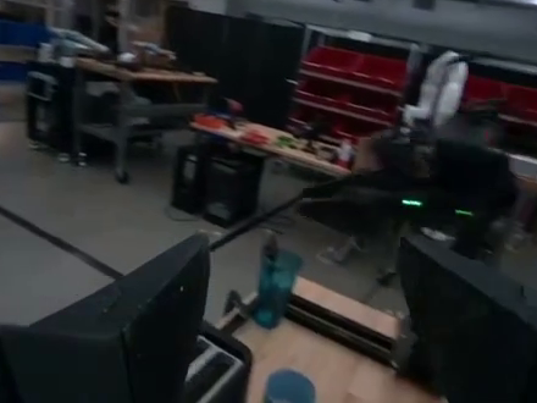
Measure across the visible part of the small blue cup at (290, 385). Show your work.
Actual size ~ 7.1 cm
Endpoints: (266, 385), (313, 385)
Size in the image = 313 - 266 = 47 px
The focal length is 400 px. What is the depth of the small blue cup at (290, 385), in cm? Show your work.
Depth = focal length * actual size / size in the image = 400 * 7.1 / 47 = 60.4 cm
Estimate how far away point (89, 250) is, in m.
2.584
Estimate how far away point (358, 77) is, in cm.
471.1
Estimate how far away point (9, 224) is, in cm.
270.7
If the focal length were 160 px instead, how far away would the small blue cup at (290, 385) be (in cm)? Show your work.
Depth = focal length * actual size / size in the image = 160 * 7.1 / 47 = 24.2 cm
